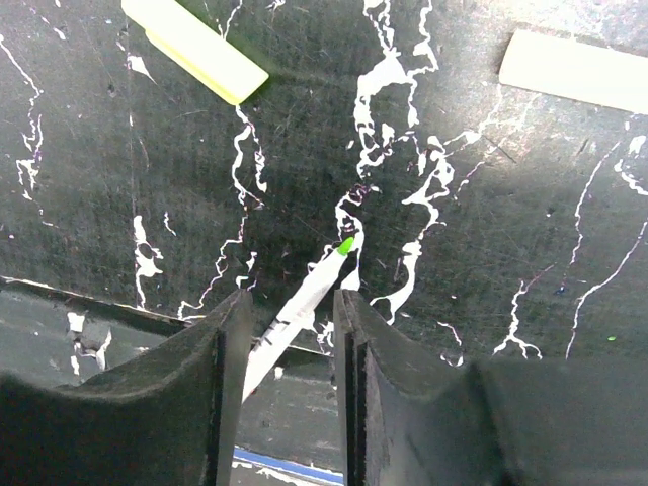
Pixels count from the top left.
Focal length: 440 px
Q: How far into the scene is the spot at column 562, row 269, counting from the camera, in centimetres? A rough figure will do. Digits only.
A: 14
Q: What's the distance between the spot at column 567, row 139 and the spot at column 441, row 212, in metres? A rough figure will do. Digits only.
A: 0.04
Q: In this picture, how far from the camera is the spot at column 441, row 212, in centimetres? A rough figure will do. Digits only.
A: 14
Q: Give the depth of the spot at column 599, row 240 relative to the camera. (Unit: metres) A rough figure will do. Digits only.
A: 0.14
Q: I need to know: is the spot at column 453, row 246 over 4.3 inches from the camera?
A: Yes
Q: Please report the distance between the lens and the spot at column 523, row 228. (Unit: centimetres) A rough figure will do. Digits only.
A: 14
